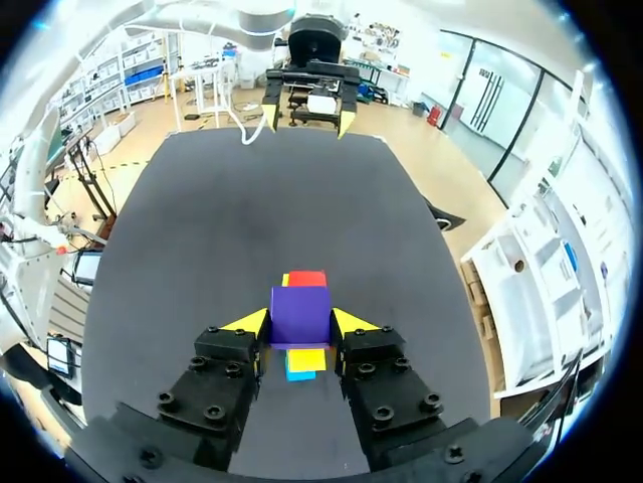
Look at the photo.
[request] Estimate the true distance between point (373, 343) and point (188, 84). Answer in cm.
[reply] About 466.7 cm
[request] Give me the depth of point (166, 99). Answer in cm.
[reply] About 275.2 cm
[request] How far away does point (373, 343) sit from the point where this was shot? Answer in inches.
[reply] About 2.8 in
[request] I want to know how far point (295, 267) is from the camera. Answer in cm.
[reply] About 30.5 cm
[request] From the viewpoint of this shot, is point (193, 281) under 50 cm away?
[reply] Yep
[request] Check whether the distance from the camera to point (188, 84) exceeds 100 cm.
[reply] Yep
